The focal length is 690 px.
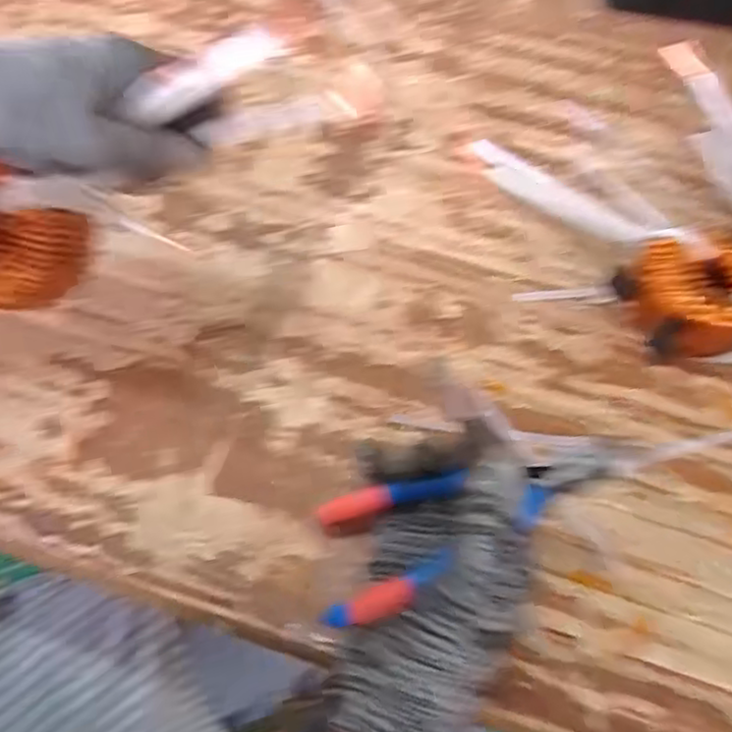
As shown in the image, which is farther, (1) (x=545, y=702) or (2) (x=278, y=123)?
(2) (x=278, y=123)

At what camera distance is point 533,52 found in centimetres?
61.2

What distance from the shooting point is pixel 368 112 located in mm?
547

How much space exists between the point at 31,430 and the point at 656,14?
64.1 centimetres

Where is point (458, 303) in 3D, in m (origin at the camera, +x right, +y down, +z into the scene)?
(0.060, -0.042, 0.446)

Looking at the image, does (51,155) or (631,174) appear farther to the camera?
(631,174)

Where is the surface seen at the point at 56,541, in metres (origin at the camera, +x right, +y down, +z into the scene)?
(-0.150, 0.084, 0.344)

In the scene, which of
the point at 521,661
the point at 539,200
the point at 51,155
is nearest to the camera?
the point at 51,155

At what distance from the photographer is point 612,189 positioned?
0.519m

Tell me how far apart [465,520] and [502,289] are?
214mm

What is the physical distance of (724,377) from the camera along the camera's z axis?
1.380 ft

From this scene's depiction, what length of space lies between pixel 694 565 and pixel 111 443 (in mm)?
309

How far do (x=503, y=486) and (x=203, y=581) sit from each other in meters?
0.153

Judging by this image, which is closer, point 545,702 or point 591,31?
point 545,702

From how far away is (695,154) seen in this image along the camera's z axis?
54.1 cm

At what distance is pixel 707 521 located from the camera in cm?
37.2

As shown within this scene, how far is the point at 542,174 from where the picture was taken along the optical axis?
1.672ft

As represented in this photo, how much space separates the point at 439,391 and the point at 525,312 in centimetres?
8.8

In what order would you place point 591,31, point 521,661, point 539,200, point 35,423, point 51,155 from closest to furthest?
point 51,155 < point 521,661 < point 35,423 < point 539,200 < point 591,31

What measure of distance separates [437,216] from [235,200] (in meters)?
0.144

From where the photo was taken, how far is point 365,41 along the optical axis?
23.75 inches

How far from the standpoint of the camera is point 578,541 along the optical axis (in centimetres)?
36.1

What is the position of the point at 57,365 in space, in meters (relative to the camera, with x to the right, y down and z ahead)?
(-0.177, -0.001, 0.400)
